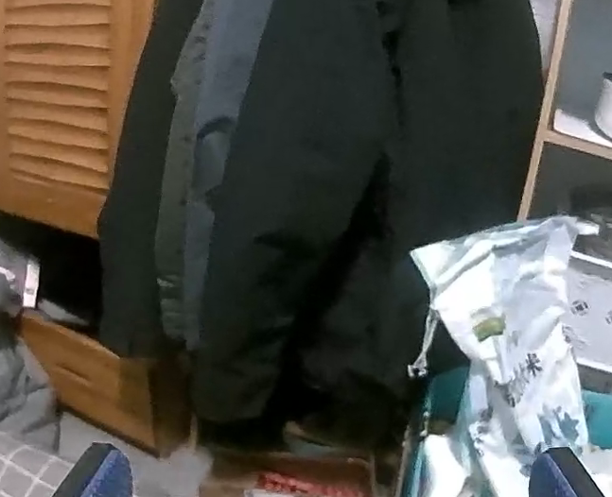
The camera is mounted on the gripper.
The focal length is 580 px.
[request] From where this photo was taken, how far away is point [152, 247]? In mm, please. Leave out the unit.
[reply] 734
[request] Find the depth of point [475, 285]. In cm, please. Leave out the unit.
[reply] 58.1
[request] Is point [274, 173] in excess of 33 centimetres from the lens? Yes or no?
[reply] Yes.
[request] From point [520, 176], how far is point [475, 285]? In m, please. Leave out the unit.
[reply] 0.272
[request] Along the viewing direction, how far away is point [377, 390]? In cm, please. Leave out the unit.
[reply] 73.4
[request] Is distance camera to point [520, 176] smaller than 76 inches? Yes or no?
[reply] Yes.
